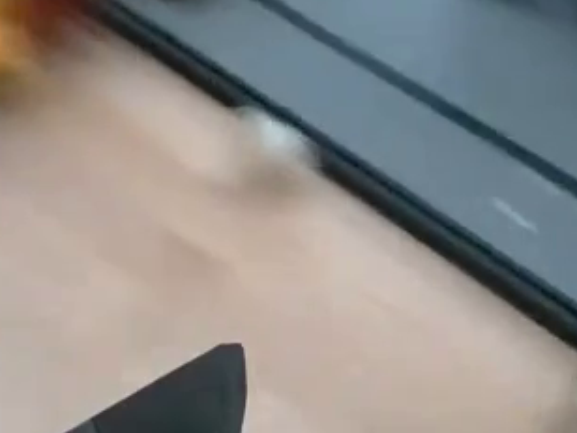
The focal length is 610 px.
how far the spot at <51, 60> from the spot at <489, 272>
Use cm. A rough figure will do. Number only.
40
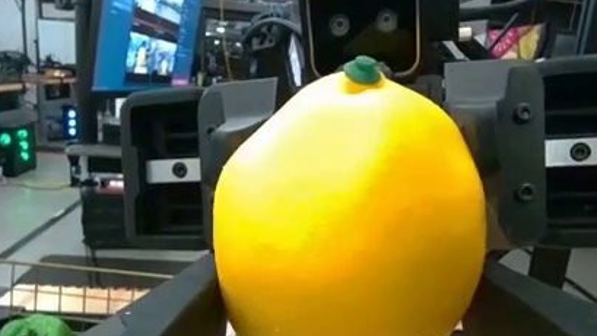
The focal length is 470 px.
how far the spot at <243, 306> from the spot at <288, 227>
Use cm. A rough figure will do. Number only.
2
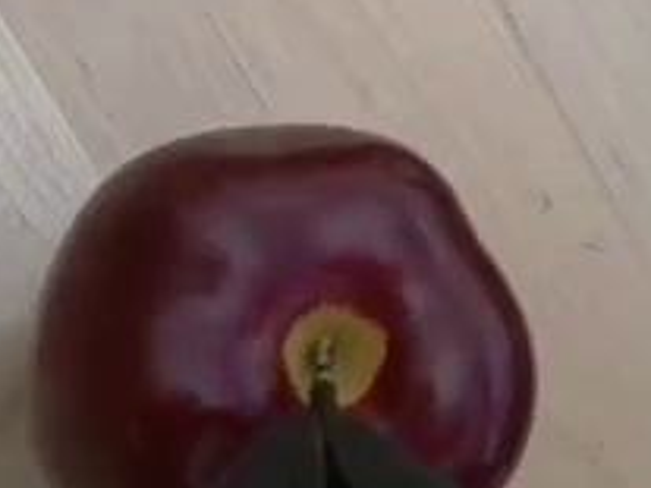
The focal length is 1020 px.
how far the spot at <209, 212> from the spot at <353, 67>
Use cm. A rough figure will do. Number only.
10
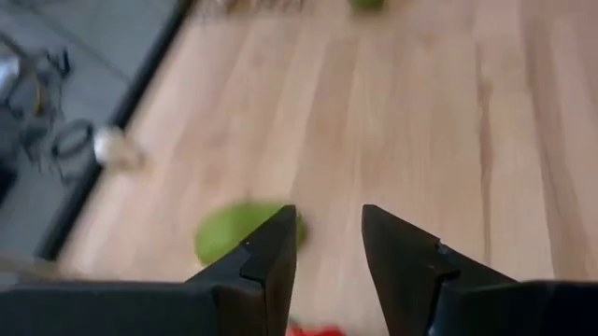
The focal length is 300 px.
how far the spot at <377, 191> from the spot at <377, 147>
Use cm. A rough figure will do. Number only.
5
